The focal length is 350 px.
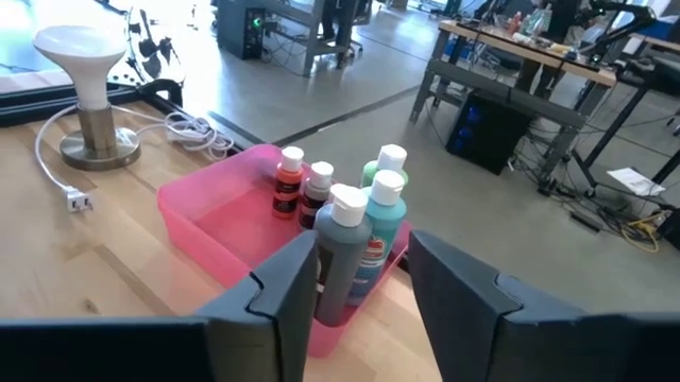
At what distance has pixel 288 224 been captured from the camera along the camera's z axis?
475mm

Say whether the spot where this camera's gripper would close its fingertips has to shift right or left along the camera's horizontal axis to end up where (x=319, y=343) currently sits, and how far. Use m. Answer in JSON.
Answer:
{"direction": "left", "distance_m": 0.028}

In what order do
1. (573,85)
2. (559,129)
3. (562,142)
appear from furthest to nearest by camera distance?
1. (573,85)
2. (559,129)
3. (562,142)

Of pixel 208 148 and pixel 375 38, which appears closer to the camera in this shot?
pixel 208 148

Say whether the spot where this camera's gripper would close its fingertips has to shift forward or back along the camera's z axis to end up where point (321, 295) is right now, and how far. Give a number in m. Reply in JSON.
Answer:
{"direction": "forward", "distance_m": 0.211}

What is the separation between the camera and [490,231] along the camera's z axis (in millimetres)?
2013

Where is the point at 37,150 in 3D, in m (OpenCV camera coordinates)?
(-0.417, -0.052, 0.475)

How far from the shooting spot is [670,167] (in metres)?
2.49

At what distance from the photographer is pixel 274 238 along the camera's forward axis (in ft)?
1.47

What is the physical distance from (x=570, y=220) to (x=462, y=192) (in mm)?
753

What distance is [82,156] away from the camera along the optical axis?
0.47m

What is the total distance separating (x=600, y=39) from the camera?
244.8cm

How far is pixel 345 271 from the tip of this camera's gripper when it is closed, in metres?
0.20

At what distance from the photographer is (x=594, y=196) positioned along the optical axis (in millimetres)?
2569

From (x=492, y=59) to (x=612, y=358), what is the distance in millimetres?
3830

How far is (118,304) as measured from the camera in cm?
33.4

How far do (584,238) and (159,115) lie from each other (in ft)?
8.11

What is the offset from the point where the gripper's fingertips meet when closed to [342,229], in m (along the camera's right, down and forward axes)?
(-0.007, 0.016, 0.174)

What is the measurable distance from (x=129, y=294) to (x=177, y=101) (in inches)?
18.06

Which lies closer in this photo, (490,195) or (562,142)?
(490,195)

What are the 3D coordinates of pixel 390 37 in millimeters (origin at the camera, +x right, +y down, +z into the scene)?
(792, -2265, 5204)

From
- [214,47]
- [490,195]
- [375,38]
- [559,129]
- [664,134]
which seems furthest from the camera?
[375,38]

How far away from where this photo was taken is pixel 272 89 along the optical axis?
3.00m

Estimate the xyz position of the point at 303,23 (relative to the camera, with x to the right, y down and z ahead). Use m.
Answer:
(-0.324, -1.531, 3.220)

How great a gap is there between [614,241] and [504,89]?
1.22 m

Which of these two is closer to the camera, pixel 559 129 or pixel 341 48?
pixel 559 129

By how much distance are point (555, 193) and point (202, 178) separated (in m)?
2.76
